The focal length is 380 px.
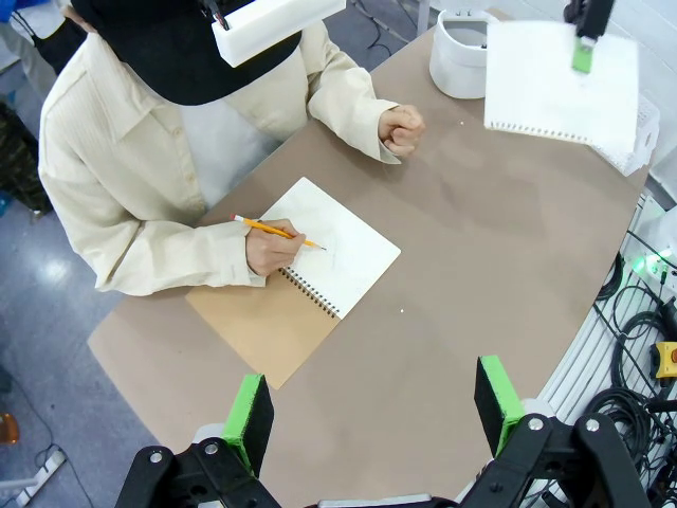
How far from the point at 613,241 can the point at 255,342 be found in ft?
2.128

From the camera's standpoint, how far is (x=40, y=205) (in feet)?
5.140

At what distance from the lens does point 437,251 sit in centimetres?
58.4

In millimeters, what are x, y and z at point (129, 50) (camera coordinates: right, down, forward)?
(-235, -236, 343)

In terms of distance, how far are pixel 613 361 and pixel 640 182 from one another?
0.384 meters

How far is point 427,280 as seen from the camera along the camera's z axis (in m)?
0.570

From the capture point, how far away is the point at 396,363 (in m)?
0.532

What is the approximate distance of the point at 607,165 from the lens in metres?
0.629

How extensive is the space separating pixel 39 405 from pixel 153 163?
5.304ft

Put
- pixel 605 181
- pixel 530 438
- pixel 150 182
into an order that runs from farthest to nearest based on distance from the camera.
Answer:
pixel 605 181 → pixel 150 182 → pixel 530 438

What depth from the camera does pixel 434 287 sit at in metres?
0.566

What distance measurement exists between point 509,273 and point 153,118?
579 millimetres

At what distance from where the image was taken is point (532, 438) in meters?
0.083

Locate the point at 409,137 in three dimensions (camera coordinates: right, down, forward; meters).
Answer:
(0.106, -0.177, 0.531)

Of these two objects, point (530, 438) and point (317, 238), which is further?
point (317, 238)

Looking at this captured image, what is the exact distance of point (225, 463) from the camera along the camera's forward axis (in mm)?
86

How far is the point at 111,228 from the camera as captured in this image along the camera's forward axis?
511mm

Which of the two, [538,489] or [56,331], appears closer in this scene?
[538,489]

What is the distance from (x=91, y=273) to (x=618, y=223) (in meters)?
1.905

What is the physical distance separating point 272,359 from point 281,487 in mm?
192

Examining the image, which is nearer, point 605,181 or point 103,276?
point 103,276

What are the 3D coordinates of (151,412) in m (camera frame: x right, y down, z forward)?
(-0.289, 0.239, 0.517)

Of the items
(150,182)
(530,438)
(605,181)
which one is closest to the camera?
(530,438)
